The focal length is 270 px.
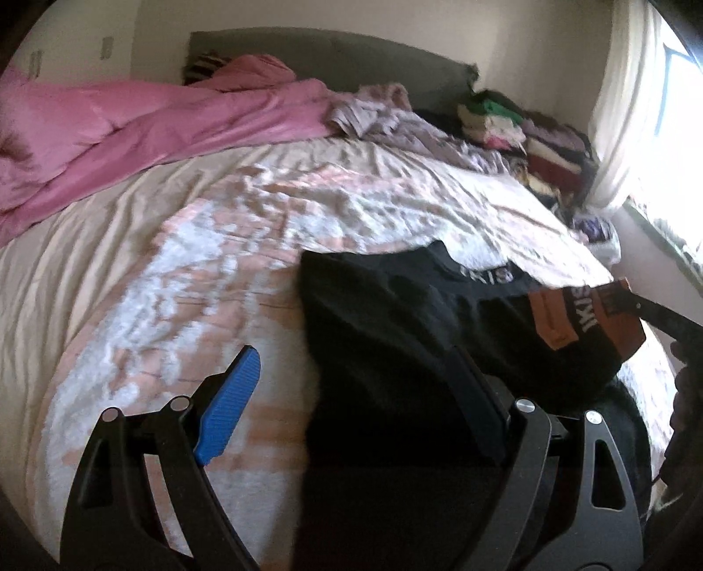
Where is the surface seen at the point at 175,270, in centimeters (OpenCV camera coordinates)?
(-17.1, -0.9, 22.6)

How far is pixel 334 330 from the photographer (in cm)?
19.4

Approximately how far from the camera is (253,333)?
7.84 inches

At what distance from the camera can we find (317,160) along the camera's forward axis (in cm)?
58.7

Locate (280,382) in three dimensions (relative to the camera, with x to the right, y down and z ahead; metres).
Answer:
(-0.049, 0.072, 0.176)

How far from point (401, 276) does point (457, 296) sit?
0.067m

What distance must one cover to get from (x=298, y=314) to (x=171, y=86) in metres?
0.982

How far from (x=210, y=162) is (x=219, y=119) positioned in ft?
0.605

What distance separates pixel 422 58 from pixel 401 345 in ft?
6.880

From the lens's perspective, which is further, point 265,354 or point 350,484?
point 265,354

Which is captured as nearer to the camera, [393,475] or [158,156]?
[393,475]

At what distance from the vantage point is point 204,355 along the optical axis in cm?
17.5

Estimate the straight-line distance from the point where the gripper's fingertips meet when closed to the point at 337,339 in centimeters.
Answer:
5.9

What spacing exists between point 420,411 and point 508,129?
1.800 meters

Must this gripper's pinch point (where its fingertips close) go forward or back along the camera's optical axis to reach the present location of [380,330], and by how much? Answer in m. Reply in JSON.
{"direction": "forward", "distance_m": 0.064}

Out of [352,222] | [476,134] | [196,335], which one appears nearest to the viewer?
[196,335]

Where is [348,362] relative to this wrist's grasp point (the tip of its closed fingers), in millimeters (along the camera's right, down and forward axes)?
(-1, 19, 43)

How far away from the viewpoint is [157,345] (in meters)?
0.169

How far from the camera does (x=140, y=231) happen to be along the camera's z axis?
10.85 inches

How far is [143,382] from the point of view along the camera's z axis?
14.4 cm

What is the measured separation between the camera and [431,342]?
19.0 cm

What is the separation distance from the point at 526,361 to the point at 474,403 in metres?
0.160

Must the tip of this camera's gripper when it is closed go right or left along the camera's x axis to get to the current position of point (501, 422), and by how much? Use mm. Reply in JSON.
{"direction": "right", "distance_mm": 44}

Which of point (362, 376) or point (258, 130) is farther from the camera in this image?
point (258, 130)

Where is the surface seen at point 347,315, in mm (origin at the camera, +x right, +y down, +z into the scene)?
(-2, 27, 201)

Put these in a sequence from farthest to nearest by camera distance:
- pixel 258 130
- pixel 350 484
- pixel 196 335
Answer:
pixel 258 130
pixel 196 335
pixel 350 484

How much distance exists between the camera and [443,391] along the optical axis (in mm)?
160
